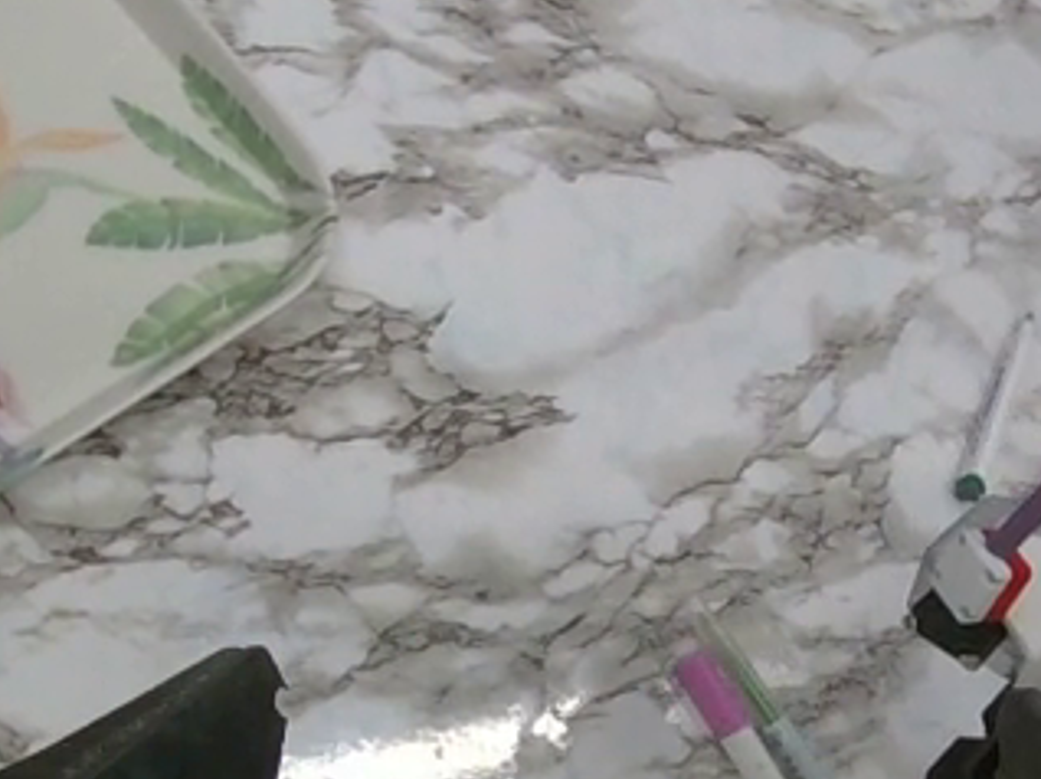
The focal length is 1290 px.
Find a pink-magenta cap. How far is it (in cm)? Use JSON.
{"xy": [712, 692], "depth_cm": 45.0}
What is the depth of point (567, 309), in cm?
47.4
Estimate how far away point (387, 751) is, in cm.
39.3
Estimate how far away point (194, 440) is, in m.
0.392
